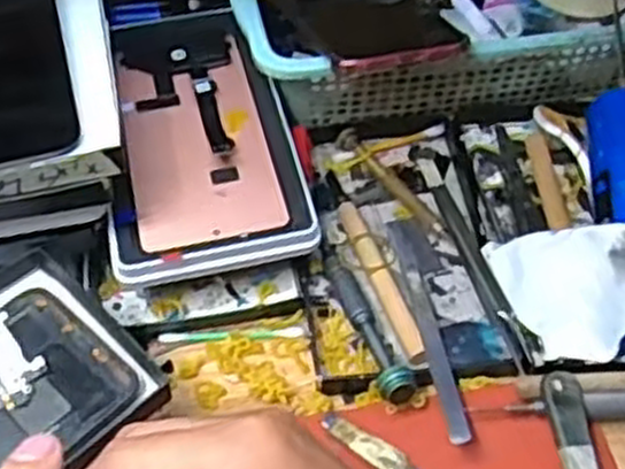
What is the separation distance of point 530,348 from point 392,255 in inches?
3.34

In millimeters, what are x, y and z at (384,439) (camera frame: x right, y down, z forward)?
(32, 90, 413)

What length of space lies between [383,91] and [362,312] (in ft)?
0.452

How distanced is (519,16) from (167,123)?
0.218 meters

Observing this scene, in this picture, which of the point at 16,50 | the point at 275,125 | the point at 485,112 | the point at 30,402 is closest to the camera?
the point at 30,402

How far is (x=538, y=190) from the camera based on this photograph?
50.4cm

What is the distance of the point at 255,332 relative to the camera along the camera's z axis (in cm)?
45.5

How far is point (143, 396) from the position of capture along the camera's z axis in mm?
393

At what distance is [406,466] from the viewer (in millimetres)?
403

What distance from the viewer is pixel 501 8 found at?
537mm

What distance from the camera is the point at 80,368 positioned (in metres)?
0.399

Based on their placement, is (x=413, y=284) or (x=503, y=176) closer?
(x=413, y=284)

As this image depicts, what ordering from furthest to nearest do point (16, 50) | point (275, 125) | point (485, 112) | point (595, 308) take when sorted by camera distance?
point (16, 50) → point (485, 112) → point (275, 125) → point (595, 308)

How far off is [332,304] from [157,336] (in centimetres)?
8.7

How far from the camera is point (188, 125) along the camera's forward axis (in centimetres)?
48.4

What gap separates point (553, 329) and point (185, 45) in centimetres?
25.7

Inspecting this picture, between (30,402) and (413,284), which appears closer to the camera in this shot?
(30,402)

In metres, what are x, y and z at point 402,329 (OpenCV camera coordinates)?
(0.044, 0.045, 0.446)

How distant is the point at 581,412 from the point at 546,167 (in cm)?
16.1

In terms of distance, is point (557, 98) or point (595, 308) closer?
point (595, 308)

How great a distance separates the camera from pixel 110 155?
1.307 feet

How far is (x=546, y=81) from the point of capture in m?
0.526

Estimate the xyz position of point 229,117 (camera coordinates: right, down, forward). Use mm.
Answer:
(-45, -62, 487)
